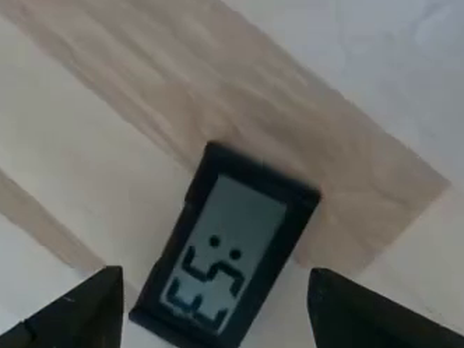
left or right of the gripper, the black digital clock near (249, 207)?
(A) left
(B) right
B

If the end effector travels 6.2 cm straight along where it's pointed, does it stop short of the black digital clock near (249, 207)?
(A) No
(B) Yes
A

